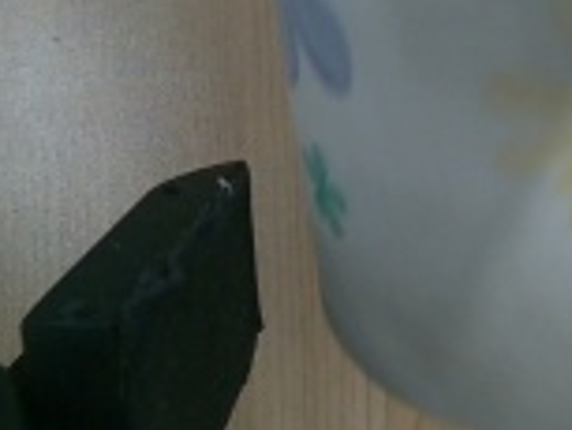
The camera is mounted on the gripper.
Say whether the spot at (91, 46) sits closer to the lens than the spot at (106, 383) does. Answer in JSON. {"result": false}
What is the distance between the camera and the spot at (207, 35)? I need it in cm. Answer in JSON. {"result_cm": 17.3}
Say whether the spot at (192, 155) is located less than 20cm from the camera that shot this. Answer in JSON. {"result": true}
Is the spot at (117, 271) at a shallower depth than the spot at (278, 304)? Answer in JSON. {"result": true}
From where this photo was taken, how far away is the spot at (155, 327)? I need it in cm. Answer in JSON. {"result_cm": 7.4}
